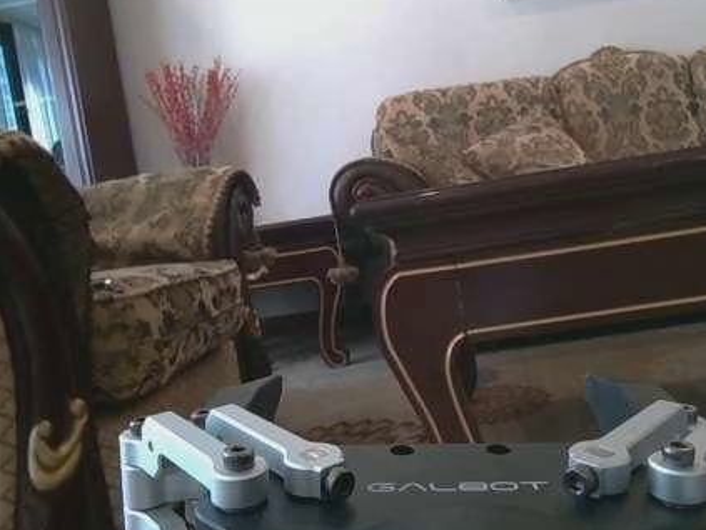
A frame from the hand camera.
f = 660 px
Question: Let me know the depth of the point at [631, 247]. Tell me briefly.
Answer: The point at [631, 247] appears at a camera distance of 84cm.

Question: Which of the point at [326, 239] or the point at [229, 294] is the shorter distance from the camera? Answer in a sentence.
Answer: Looking at the point at [326, 239] and the point at [229, 294], the camera sits closer to the point at [229, 294].

Question: does the camera sit more than 50cm from the point at [89, 417]
Answer: yes

